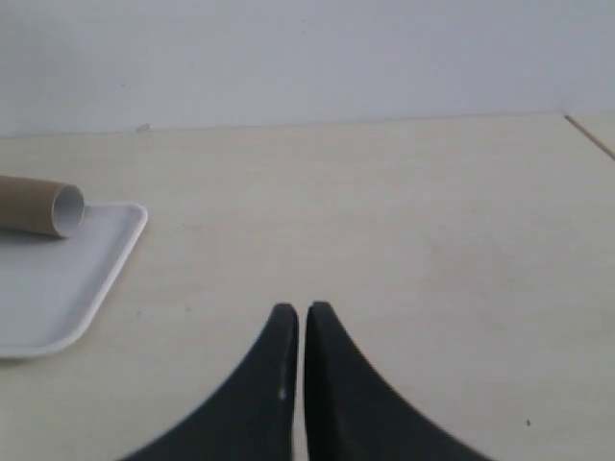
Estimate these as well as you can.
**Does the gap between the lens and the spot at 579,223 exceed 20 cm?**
Yes

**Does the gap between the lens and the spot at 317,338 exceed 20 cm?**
No

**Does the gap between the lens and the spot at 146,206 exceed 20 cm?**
Yes

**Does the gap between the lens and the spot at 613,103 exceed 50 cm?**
Yes

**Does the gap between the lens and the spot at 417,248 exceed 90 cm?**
No

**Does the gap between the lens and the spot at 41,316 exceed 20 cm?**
Yes

